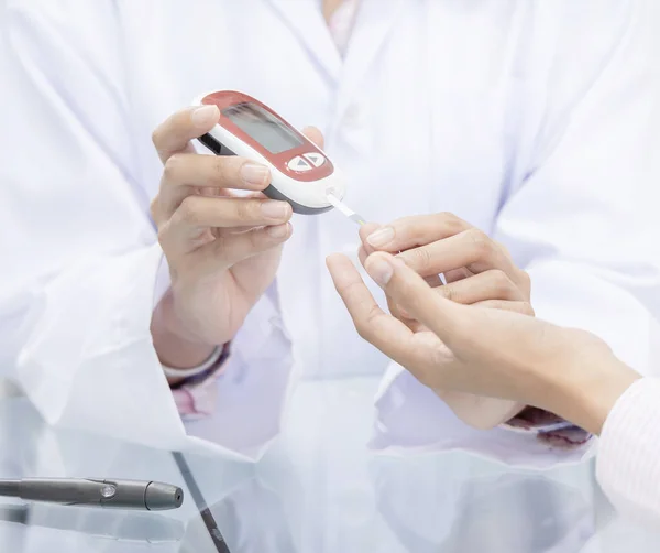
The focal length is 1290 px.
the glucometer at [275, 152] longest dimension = 10.3 cm
